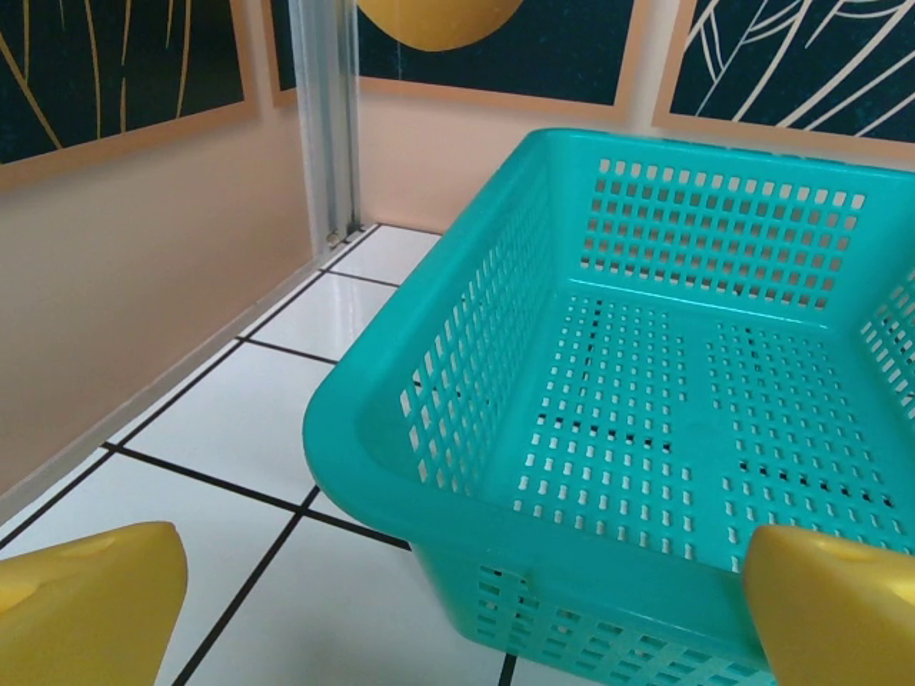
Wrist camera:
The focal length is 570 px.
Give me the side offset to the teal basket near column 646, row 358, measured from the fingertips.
0.114 m to the right
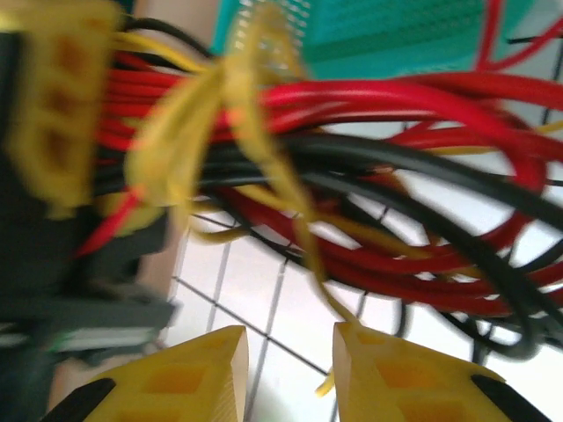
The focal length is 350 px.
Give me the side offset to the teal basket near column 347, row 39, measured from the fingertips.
0.063 m to the right
